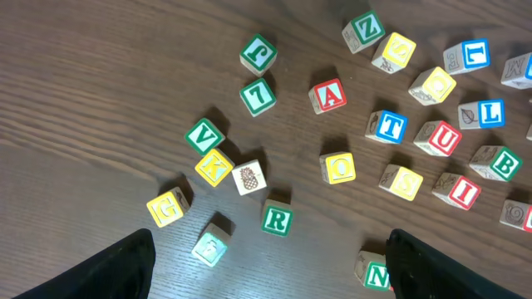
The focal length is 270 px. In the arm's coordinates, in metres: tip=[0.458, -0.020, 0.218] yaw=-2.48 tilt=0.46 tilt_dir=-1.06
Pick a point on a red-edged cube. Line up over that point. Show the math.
Red-edged cube: at (326, 94)
Where the gripper would land: (253, 181)
Error right in the picture ≈ 0.077 m
Error up in the picture ≈ 0.094 m
Picture right, in the arm's axes = (cos(yaw), sin(yaw)) = (cos(-2.48), sin(-2.48)) = (-0.789, -0.614)
Picture up, in the arm's axes = (-sin(yaw), cos(yaw)) = (0.614, -0.789)
Move = error right × picture right + error up × picture up = 0.077 × (-0.789, -0.614) + 0.094 × (0.614, -0.789) = (-0.003, -0.121) m
New position = tip + move = (0.458, -0.020) + (-0.003, -0.121) = (0.455, -0.141) m
Length of the move = √((-0.003)² + (-0.121)²) = 0.121 m
Lined up already (within 0.02 m)? 0.121 ≥ 0.02, so no
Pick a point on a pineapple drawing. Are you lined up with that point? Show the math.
Pineapple drawing: at (248, 178)
Where the gripper would land: (253, 181)
Error right in the picture ≈ -0.005 m
Error up in the picture ≈ 0.003 m
Picture right, in the arm's axes = (cos(yaw), sin(yaw)) = (cos(-2.48), sin(-2.48)) = (-0.789, -0.614)
Picture up, in the arm's axes = (-sin(yaw), cos(yaw)) = (0.614, -0.789)
Move = error right × picture right + error up × picture up = -0.005 × (-0.789, -0.614) + 0.003 × (0.614, -0.789) = (0.006, 0.001) m
New position = tip + move = (0.458, -0.020) + (0.006, 0.001) = (0.464, -0.019) m
Length of the move = √(0.006² + 0.001²) = 0.006 m
Lined up (within 0.02 m)? 0.006 < 0.02, so yes
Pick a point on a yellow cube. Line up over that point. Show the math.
Yellow cube: at (214, 166)
Where the gripper would land: (253, 181)
Error right in the picture ≈ -0.041 m
Error up in the picture ≈ 0.016 m
Picture right, in the arm's axes = (cos(yaw), sin(yaw)) = (cos(-2.48), sin(-2.48)) = (-0.789, -0.614)
Picture up, in the arm's axes = (-sin(yaw), cos(yaw)) = (0.614, -0.789)
Move = error right × picture right + error up × picture up = -0.041 × (-0.789, -0.614) + 0.016 × (0.614, -0.789) = (0.042, 0.013) m
New position = tip + move = (0.458, -0.020) + (0.042, 0.013) = (0.500, -0.007) m
Length of the move = √(0.042² + 0.013²) = 0.044 m
Lined up already (within 0.02 m)? 0.044 ≥ 0.02, so no
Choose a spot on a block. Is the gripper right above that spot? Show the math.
Block: at (396, 48)
Where the gripper would land: (253, 181)
Error right in the picture ≈ 0.153 m
Error up in the picture ≈ 0.147 m
Picture right, in the arm's axes = (cos(yaw), sin(yaw)) = (cos(-2.48), sin(-2.48)) = (-0.789, -0.614)
Picture up, in the arm's axes = (-sin(yaw), cos(yaw)) = (0.614, -0.789)
Move = error right × picture right + error up × picture up = 0.153 × (-0.789, -0.614) + 0.147 × (0.614, -0.789) = (-0.030, -0.210) m
New position = tip + move = (0.458, -0.020) + (-0.030, -0.210) = (0.428, -0.230) m
Length of the move = √((-0.030)² + (-0.210)²) = 0.212 m
Lined up (within 0.02 m)? 0.212 ≥ 0.02, so no
